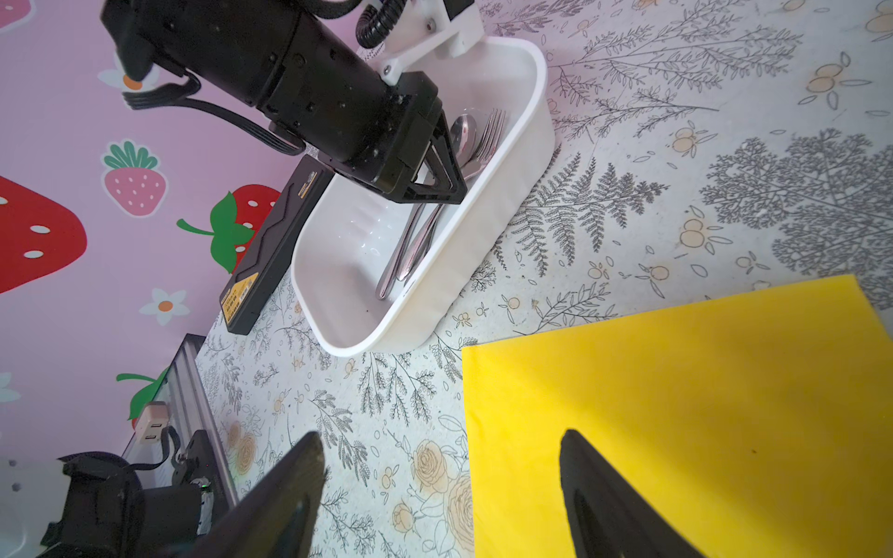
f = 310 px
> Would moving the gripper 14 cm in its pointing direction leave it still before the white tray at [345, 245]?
Yes.
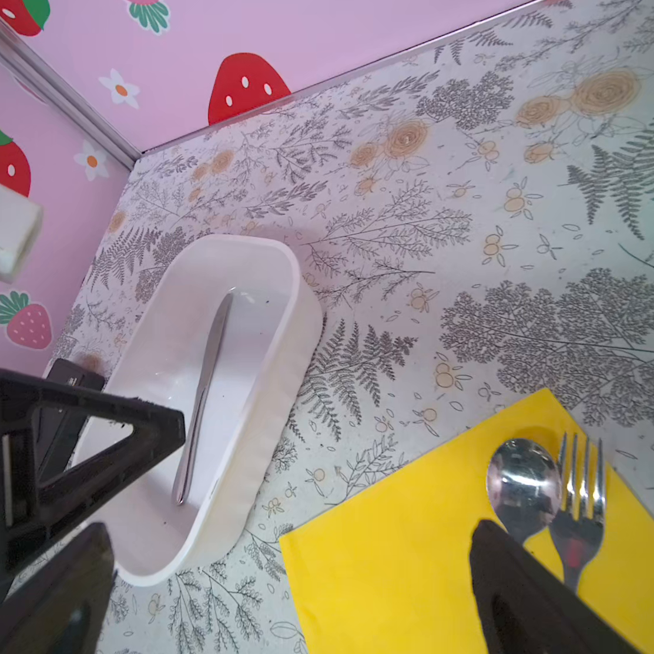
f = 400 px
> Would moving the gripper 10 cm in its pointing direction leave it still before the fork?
No.
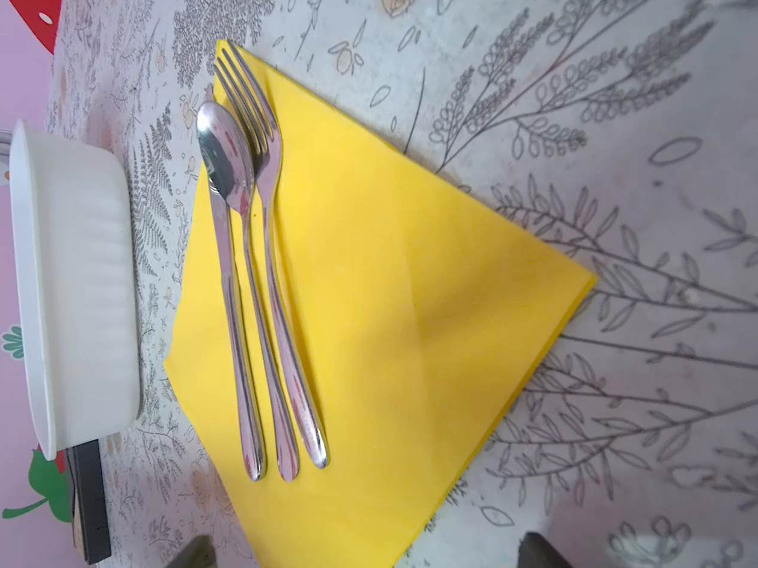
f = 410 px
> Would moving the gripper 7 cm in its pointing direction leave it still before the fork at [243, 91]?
Yes.
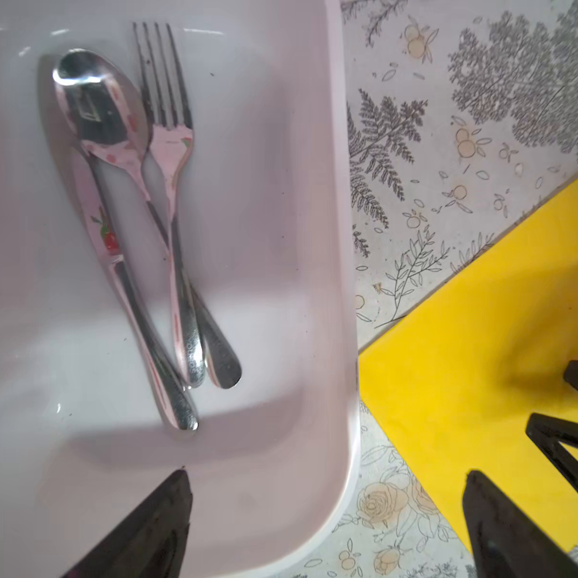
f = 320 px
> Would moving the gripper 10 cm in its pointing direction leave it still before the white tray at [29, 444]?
No.
